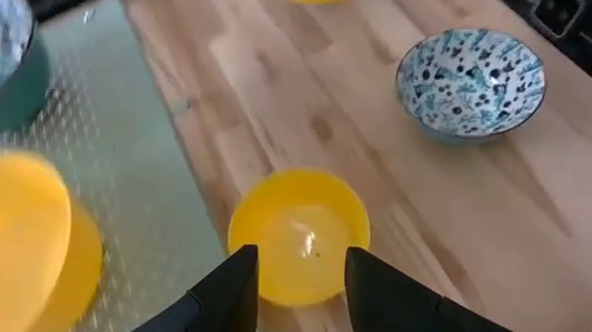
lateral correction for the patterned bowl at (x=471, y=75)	Right.
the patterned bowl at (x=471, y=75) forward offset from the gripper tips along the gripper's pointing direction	31.1 centimetres.
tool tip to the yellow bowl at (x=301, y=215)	26.9 centimetres.
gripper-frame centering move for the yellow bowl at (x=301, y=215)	1.6 centimetres right, 8.7 centimetres down.
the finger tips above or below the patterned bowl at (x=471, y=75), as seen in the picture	Below.
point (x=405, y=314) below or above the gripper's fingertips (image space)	Below.
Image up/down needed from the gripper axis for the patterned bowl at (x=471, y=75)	Up.
